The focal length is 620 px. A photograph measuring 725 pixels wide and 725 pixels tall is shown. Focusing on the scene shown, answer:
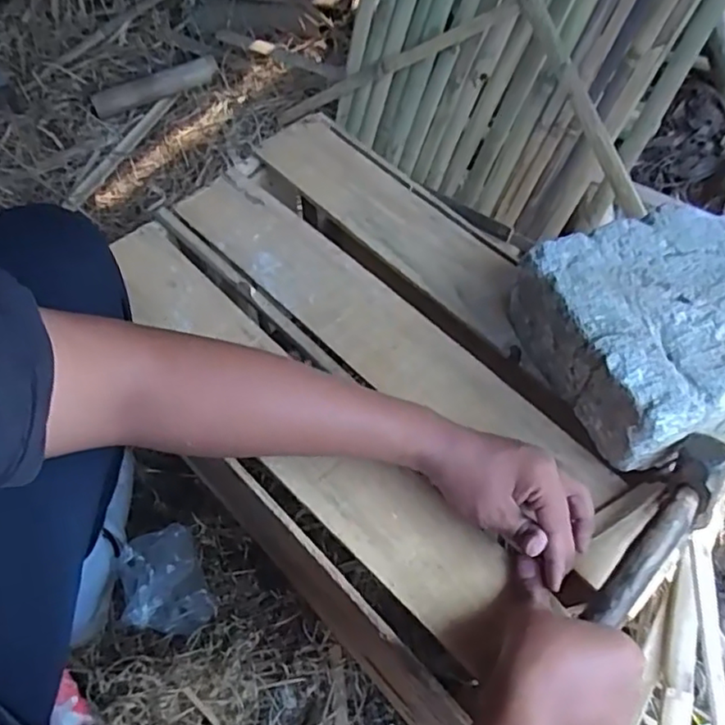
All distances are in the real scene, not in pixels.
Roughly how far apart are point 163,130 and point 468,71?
1.777ft

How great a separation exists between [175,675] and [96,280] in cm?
45.1

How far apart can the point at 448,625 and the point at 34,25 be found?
133.2cm

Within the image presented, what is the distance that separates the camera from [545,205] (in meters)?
0.974

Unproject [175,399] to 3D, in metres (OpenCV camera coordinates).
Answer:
(-0.126, 0.027, 0.403)

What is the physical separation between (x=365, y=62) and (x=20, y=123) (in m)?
0.621

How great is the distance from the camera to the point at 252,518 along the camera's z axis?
0.834 m

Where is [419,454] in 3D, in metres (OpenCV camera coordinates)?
(0.042, 0.073, 0.473)

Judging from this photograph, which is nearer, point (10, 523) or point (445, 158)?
point (10, 523)

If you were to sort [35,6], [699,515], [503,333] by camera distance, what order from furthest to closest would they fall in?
1. [35,6]
2. [503,333]
3. [699,515]

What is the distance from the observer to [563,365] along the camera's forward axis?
1.801ft

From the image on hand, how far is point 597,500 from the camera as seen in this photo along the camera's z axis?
52.7 cm

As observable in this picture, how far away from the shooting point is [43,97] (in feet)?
3.710

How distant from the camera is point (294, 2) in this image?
46.92 inches

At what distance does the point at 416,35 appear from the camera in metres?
0.963

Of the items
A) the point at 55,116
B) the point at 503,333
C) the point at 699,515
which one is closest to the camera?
the point at 699,515

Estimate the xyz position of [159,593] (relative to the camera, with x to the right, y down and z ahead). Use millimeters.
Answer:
(-238, 272, 693)

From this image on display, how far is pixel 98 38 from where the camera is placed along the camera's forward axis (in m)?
1.182

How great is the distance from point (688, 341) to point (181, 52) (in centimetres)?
108.2

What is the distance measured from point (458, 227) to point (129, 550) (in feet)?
1.787

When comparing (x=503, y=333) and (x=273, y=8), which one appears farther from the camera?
(x=273, y=8)

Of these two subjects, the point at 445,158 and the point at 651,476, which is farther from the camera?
the point at 445,158

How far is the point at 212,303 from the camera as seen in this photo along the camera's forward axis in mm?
621
